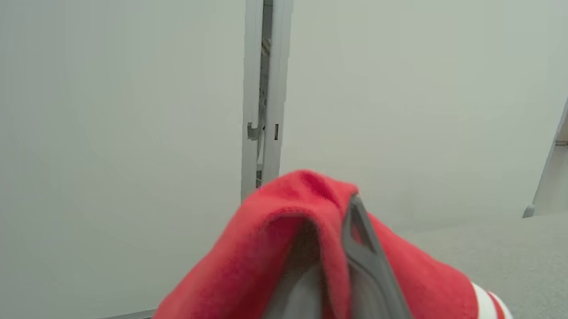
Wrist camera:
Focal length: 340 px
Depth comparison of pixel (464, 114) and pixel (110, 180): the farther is pixel (464, 114).
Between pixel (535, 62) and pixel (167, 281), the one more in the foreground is pixel (167, 281).
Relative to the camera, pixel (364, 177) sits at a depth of 844 millimeters.
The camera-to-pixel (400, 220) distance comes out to 933 millimeters.
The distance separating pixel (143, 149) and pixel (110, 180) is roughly 85 millimeters.
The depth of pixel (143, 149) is 674 millimeters.
